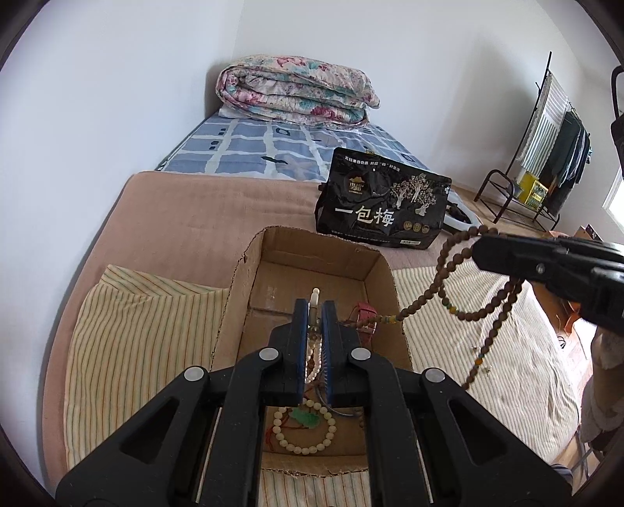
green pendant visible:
Yes
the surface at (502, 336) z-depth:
31.4cm
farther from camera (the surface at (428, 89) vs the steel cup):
Not in the image
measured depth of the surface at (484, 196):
192.5cm
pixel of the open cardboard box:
(384, 273)
